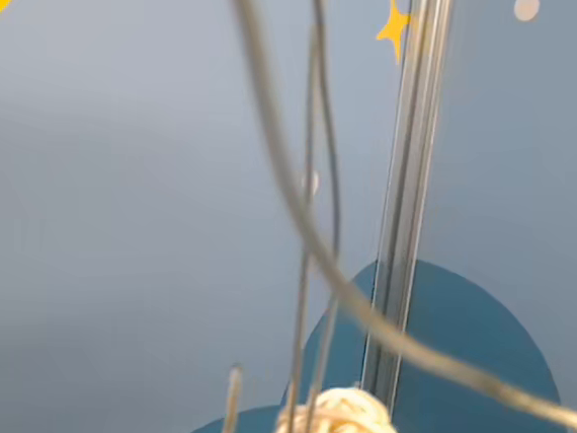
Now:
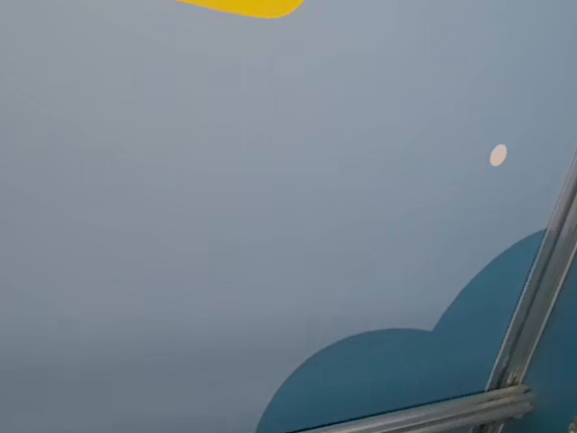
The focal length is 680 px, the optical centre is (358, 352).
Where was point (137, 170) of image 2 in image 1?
out of view
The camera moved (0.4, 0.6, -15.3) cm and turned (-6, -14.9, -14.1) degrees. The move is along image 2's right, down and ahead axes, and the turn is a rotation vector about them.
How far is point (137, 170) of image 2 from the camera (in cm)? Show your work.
Same point in image 1: out of view, so can't triangulate
Estimated depth ≈ 54.4 cm
